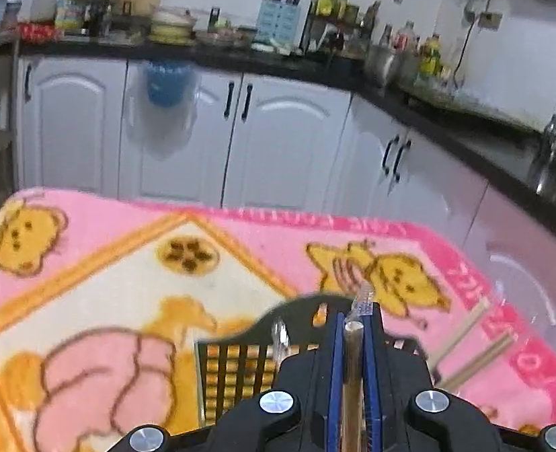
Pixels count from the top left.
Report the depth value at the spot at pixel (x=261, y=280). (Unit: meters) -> about 0.557 m
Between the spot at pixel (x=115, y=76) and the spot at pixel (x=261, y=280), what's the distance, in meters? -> about 1.090 m
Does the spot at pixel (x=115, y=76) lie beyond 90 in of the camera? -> no
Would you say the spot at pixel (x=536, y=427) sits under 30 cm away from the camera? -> no
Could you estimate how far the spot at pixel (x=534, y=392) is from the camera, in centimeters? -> about 40.0 cm
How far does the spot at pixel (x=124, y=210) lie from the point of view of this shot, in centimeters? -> about 65.0 cm
